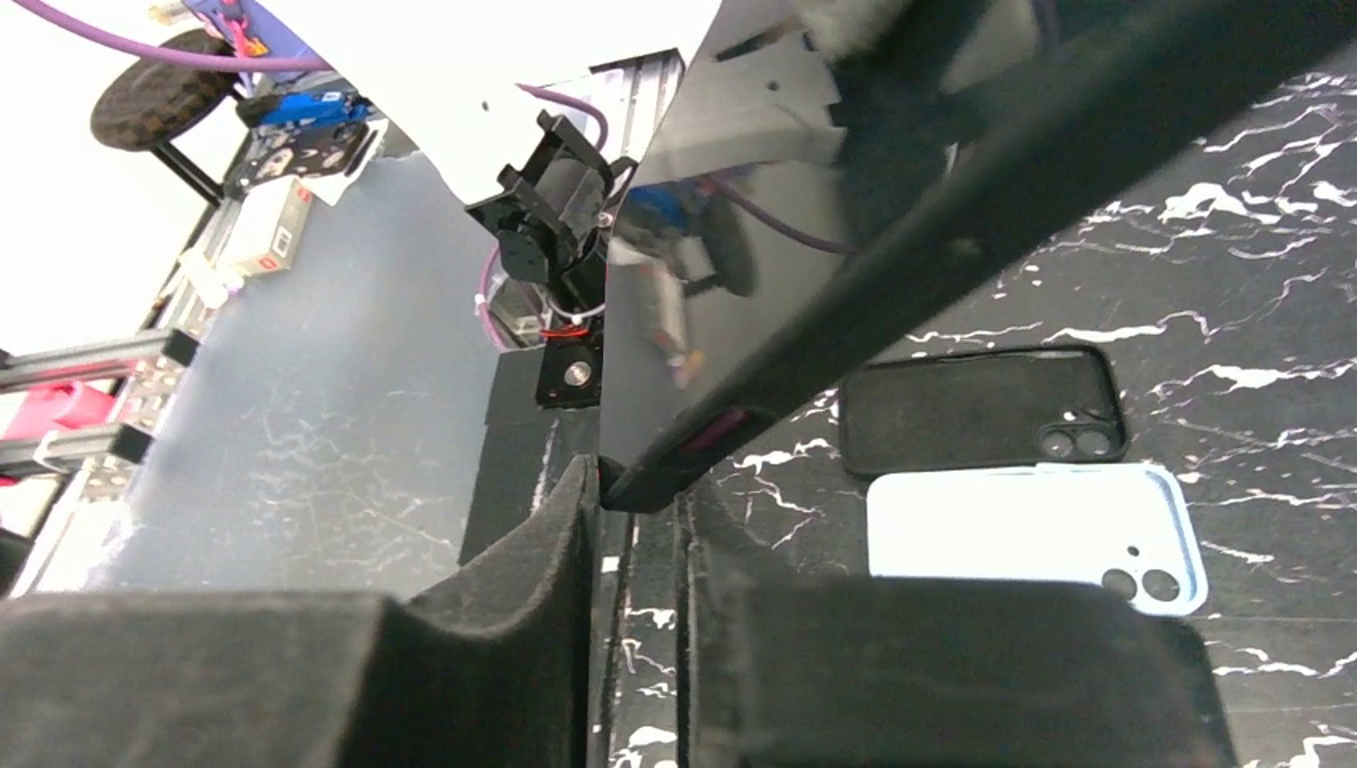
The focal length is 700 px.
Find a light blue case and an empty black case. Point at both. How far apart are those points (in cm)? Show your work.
Light blue case: at (1024, 536), depth ≈ 35.8 cm
Empty black case: at (976, 408), depth ≈ 40.1 cm
Gap across the image ≈ 6.6 cm
Depth gap = 40.1 - 35.8 = 4.3 cm
Distance = sqrt(gap across the image^2 + depth gap^2) = sqrt(6.6^2 + 4.3^2) = 7.9 cm
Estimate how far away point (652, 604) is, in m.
0.411
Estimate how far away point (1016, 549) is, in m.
0.356
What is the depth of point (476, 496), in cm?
49.1
